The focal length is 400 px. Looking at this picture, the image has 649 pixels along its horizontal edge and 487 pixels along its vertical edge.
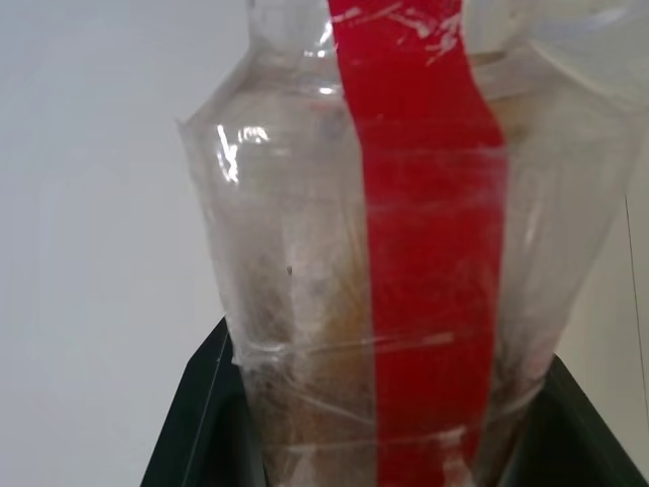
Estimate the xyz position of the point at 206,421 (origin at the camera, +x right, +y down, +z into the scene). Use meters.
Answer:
(-0.018, 0.027, 0.061)

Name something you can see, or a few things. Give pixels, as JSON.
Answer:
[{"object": "red label strip", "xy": [427, 254]}]

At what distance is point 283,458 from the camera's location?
0.070 metres

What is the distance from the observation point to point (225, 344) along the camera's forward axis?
71 mm

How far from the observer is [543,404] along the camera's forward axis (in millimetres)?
70

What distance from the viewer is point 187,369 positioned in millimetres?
71

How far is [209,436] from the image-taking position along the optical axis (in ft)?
0.194

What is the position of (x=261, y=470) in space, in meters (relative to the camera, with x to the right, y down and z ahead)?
(-0.011, 0.039, 0.069)

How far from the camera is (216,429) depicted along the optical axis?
61mm

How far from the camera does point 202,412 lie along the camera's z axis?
62 mm

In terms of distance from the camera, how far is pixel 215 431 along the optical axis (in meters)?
0.060
